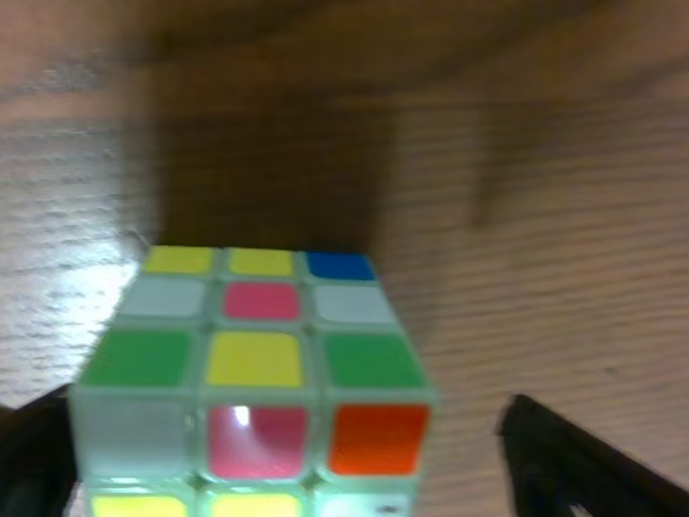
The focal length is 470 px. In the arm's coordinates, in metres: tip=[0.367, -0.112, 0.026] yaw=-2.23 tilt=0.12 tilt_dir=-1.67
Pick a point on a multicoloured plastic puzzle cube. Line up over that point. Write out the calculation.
Multicoloured plastic puzzle cube: at (254, 397)
Where the gripper would land: (291, 427)
Offset right in the image ≈ -0.006 m
Offset up in the image ≈ 0.023 m
Image right, in the arm's axes = (cos(yaw), sin(yaw)) = (cos(-2.23), sin(-2.23)) = (-0.612, -0.790)
Image up, in the arm's axes = (-sin(yaw), cos(yaw)) = (0.790, -0.612)
Move = offset right * image right + offset up * image up = -0.006 * (-0.612, -0.790) + 0.023 * (0.790, -0.612) = (0.022, -0.009) m
Goal = tip + move = (0.367, -0.112) + (0.022, -0.009) = (0.389, -0.121) m
Length of the move = sqrt(0.022^2 + (-0.009)^2) = 0.024 m
Lined up before moving (within 0.02 m)? 0.024 >= 0.02, so no
